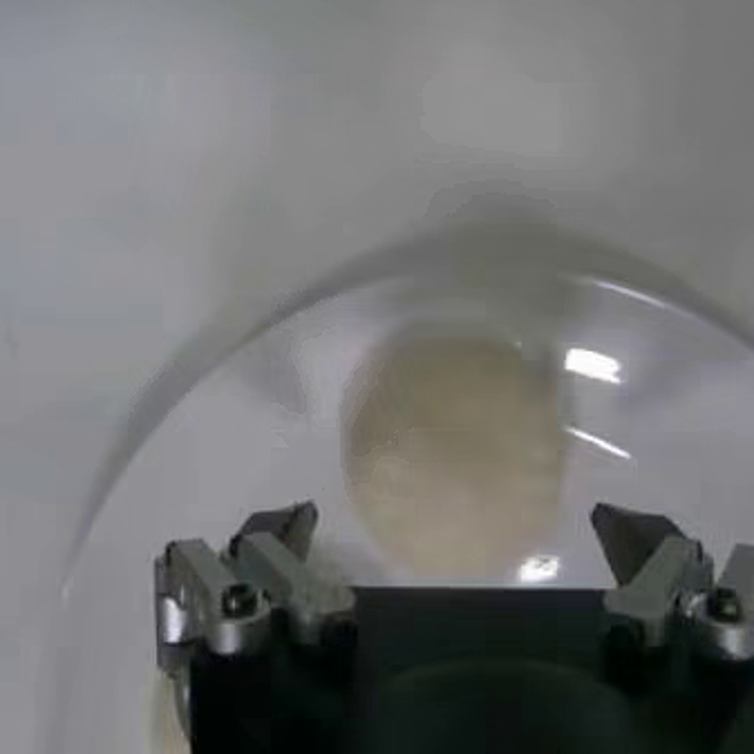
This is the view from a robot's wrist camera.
Query: Can you estimate how wide the baozi at <455, 450> actually is (cm)? Digits only.
Result: 8.5
Query: What's the range from the camera to the baozi at <455, 450> (cm)? Digits only.
Result: 28.2
